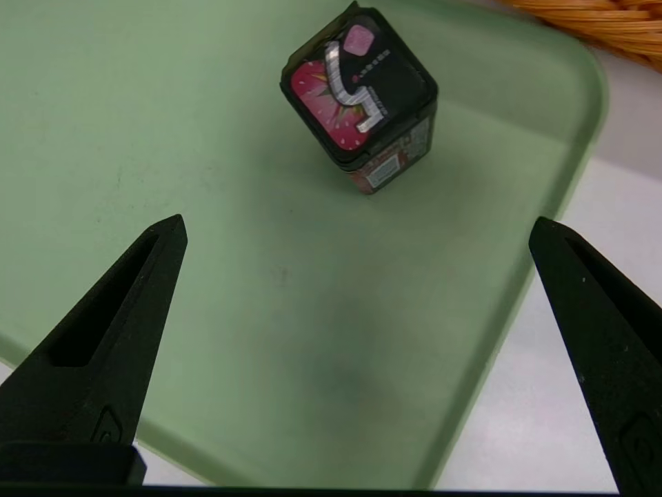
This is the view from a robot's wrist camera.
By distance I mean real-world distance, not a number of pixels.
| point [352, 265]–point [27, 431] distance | 7.0 inches |
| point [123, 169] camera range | 9.9 inches |
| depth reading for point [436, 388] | 8.7 inches |
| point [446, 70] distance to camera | 8.8 inches |
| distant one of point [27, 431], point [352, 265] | point [352, 265] |
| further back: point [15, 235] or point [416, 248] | point [15, 235] |
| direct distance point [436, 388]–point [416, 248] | 2.7 inches |
